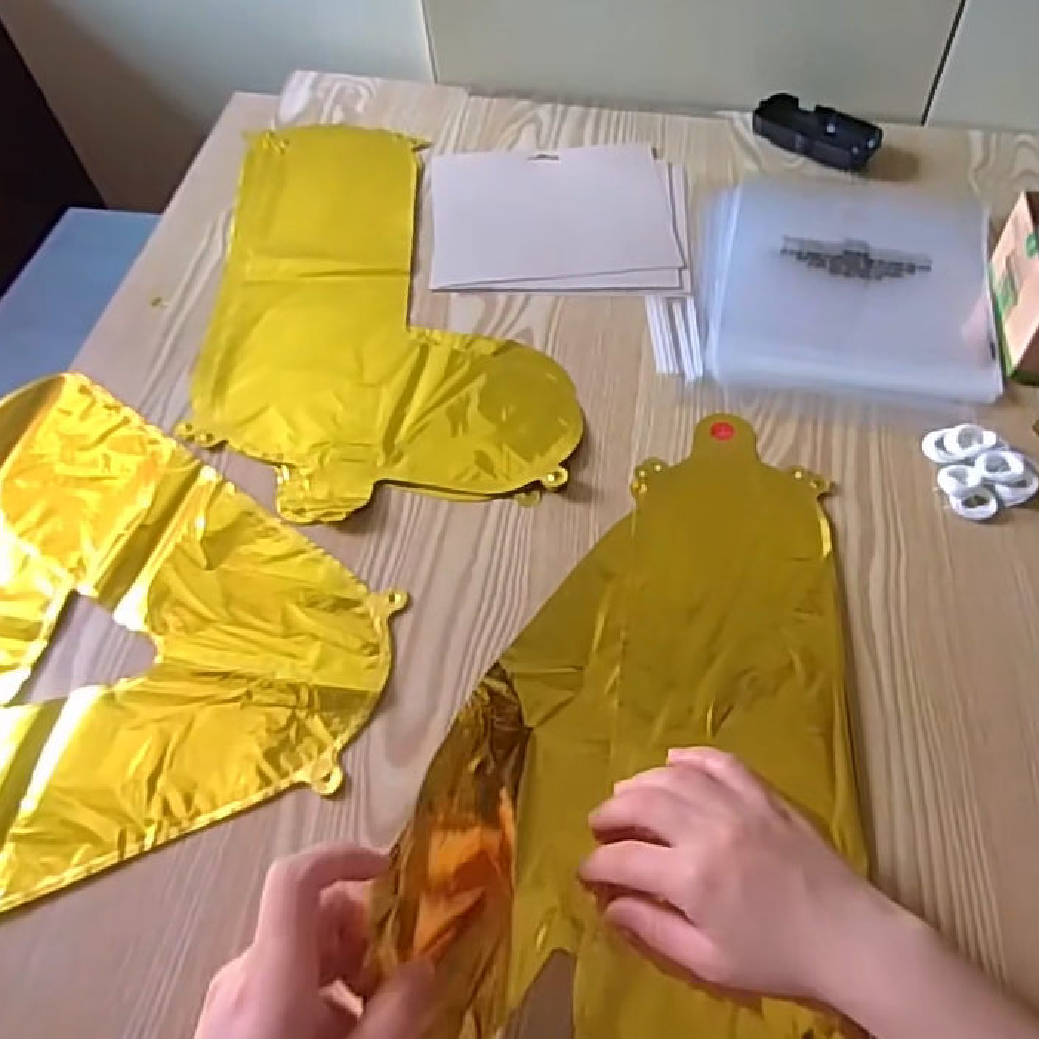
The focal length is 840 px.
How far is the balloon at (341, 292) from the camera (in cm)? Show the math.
Edges: (179, 424), (585, 424)
True size ≈ 30.3 cm
Apparent size = 585 - 179 = 406 px
Depth = focal length · true size / apparent size = 840 · 30.3 / 406 = 62.7 cm
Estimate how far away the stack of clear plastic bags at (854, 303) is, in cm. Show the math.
Edges: (705, 288), (990, 288)
True size ≈ 22.5 cm
Apparent size = 990 - 705 = 285 px
Depth = focal length · true size / apparent size = 840 · 22.5 / 285 = 66.3 cm
